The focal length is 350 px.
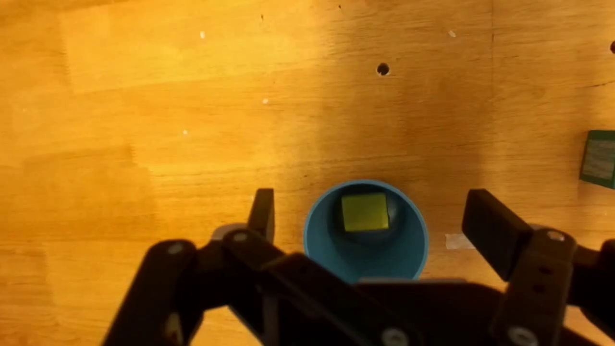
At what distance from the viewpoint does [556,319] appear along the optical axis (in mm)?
72

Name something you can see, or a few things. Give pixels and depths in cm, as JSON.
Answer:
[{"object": "yellow block", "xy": [365, 211], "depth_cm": 26.5}]

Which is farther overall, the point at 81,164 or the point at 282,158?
the point at 81,164

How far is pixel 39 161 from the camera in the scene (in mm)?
376

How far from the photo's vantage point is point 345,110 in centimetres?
29.4

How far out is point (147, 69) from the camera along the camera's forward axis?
333mm

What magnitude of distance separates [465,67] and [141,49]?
0.943ft

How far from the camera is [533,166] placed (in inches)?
10.49

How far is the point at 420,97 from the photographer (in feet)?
0.916

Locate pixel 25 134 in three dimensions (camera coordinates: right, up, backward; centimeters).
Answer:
(-30.2, 4.2, -37.6)

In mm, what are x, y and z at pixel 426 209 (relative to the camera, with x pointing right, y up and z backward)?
(95, -28, -288)

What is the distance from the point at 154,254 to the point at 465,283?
0.088 m

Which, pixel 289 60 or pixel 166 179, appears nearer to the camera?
pixel 289 60

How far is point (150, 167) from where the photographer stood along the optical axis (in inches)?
13.61

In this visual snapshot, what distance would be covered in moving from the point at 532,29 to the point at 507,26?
0.67 inches

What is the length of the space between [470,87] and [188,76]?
24.2cm

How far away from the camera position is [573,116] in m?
0.256

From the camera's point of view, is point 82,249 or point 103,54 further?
point 82,249
